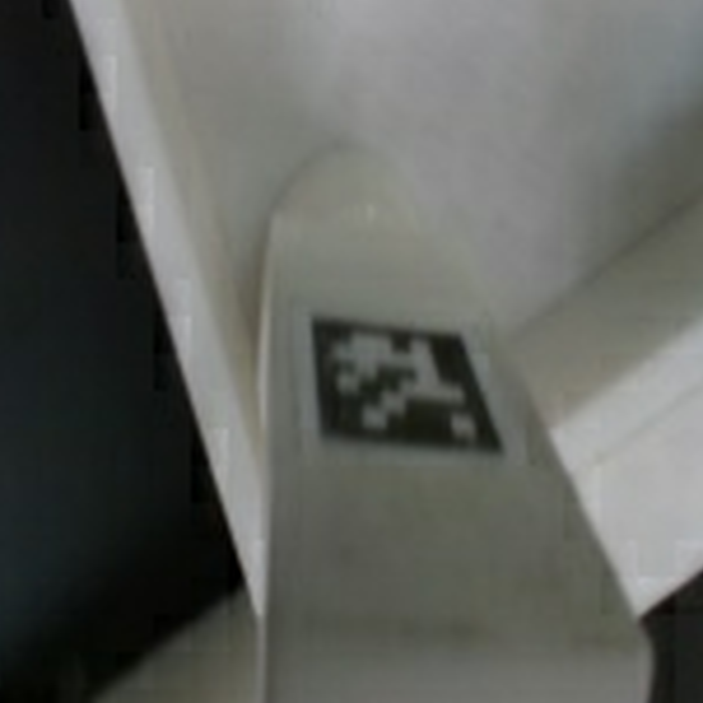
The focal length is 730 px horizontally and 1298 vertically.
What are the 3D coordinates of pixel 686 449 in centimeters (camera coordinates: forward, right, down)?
(13.2, 6.0, 1.0)

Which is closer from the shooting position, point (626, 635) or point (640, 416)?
point (626, 635)

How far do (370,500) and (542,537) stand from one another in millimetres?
16

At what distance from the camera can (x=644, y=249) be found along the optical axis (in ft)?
0.488

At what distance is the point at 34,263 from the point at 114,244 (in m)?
0.015

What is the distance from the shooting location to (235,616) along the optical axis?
155mm

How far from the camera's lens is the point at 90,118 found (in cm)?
13.6

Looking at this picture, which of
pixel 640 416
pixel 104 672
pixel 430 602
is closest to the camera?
pixel 430 602

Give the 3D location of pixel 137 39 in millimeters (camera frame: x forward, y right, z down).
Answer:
(112, -33, -27)

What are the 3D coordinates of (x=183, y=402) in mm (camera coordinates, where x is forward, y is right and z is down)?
(149, -34, 6)

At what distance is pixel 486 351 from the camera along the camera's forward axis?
9.6cm

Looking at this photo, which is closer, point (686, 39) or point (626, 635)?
point (626, 635)

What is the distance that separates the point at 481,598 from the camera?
6.2cm

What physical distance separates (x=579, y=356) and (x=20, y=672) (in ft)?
0.396

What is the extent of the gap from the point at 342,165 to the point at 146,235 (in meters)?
0.040

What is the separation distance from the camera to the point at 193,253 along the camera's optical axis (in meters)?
0.116

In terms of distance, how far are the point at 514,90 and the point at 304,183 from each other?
0.138ft

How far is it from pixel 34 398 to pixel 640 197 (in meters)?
0.123

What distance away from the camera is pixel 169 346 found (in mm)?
147

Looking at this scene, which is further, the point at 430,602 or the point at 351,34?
the point at 351,34

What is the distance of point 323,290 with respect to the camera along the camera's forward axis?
102 mm

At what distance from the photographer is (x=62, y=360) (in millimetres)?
145

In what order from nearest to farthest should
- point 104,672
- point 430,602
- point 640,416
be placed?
point 430,602
point 640,416
point 104,672
